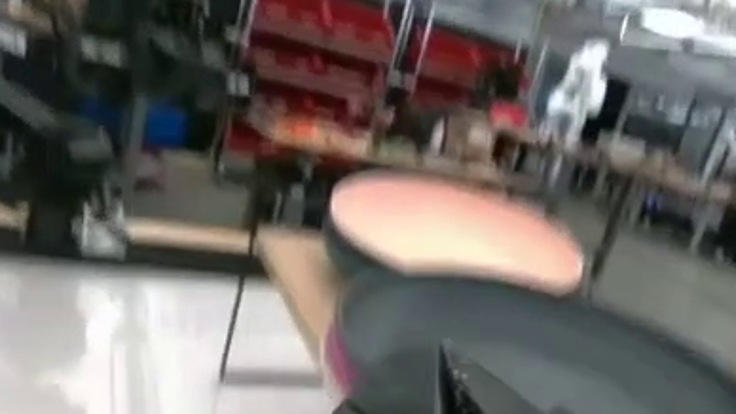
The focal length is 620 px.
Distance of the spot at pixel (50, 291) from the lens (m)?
about 0.621 m

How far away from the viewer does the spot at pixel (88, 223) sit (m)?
about 0.714 m

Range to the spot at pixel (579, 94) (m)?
about 3.504 m

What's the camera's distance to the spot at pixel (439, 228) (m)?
about 0.480 m

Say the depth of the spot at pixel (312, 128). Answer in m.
about 3.441 m

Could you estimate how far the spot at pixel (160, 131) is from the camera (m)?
about 3.864 m

